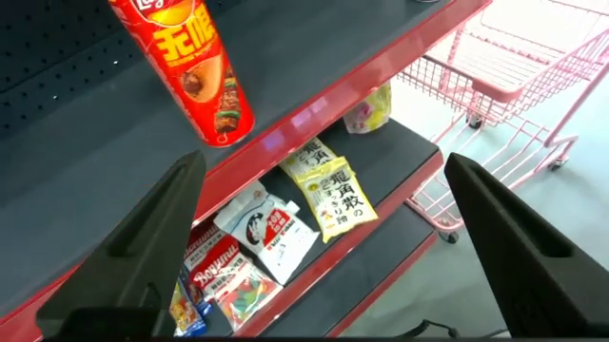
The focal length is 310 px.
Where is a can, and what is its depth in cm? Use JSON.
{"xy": [169, 27], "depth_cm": 24.3}
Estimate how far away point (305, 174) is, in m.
0.81
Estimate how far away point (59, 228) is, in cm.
33.4
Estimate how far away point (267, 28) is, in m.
0.48
